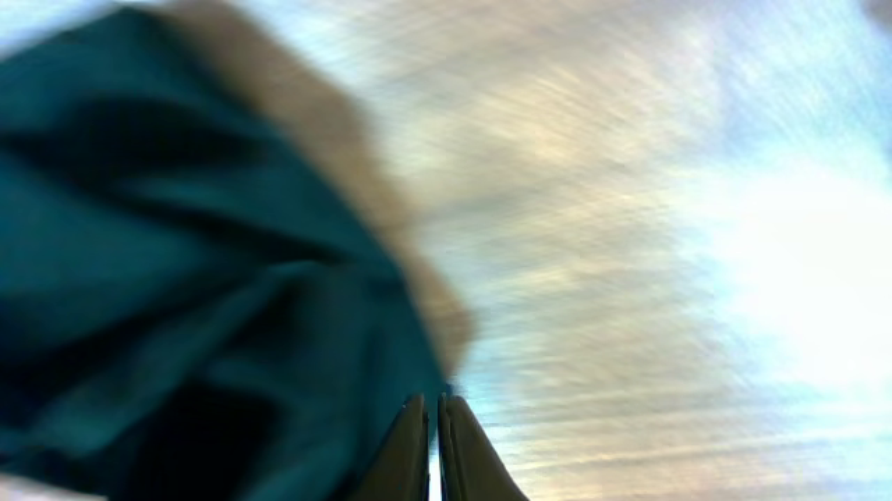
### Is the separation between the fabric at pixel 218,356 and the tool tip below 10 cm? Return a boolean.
false

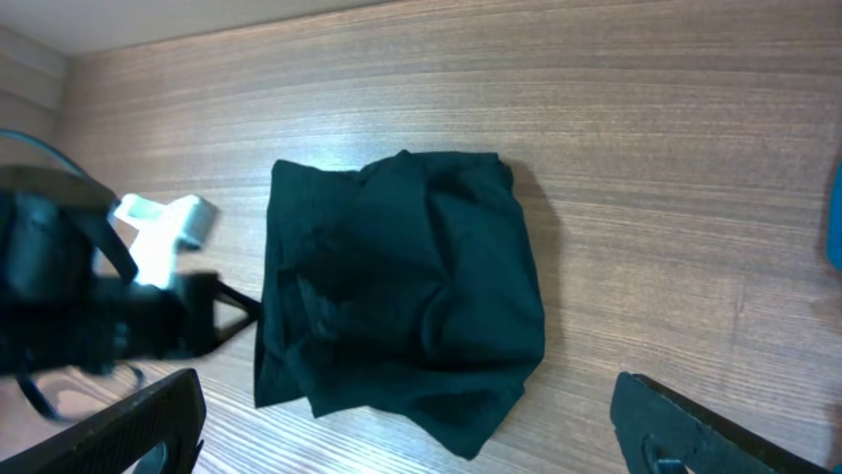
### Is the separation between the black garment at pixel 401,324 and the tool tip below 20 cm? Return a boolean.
false

